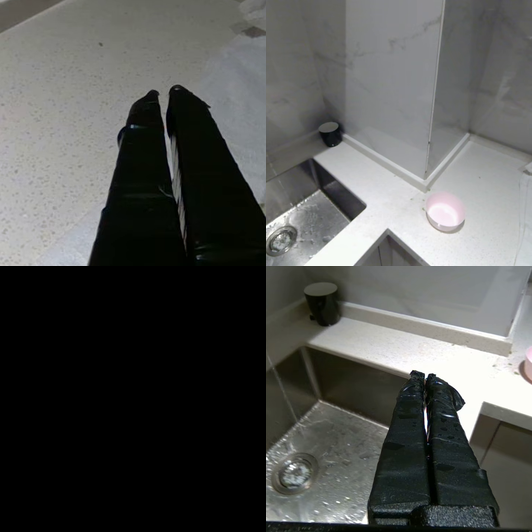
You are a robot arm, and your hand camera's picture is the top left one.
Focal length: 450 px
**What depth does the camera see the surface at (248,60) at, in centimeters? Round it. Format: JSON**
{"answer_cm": 53}

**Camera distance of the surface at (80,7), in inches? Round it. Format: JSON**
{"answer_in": 25}

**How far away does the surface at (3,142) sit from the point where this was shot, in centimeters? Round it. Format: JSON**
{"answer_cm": 45}

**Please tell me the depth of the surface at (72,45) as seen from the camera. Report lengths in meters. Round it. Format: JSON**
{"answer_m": 0.58}

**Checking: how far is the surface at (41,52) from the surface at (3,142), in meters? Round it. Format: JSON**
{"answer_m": 0.16}

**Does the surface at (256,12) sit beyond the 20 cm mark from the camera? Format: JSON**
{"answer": true}

